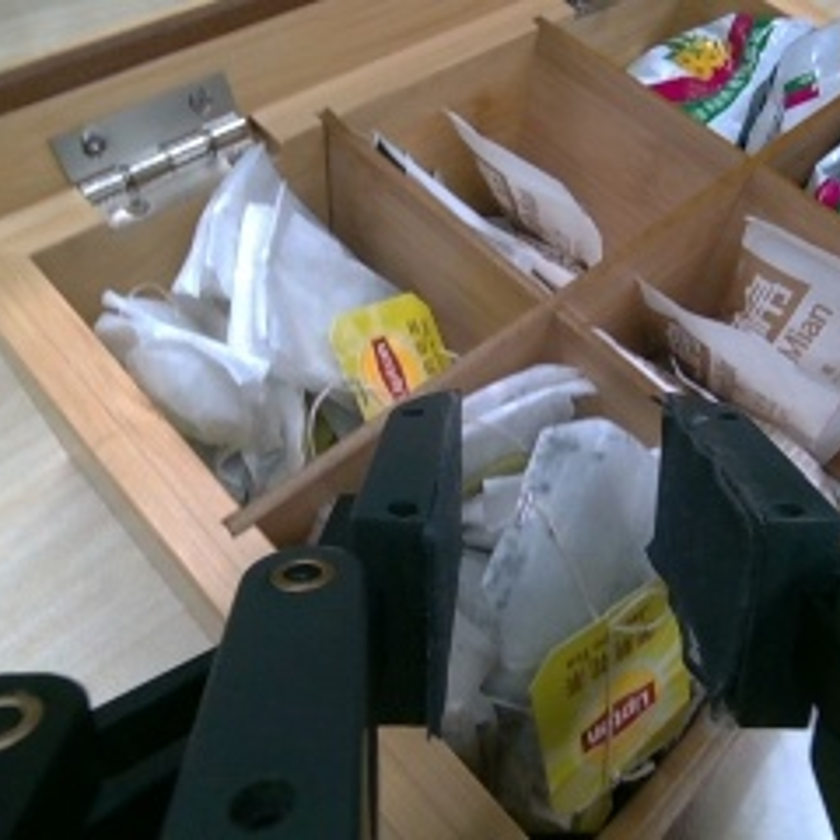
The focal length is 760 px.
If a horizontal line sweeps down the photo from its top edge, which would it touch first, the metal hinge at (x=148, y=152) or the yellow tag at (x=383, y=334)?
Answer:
the metal hinge
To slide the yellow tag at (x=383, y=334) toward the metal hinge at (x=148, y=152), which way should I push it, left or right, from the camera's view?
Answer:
left
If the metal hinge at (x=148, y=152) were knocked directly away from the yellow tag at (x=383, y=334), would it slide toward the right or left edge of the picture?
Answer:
left
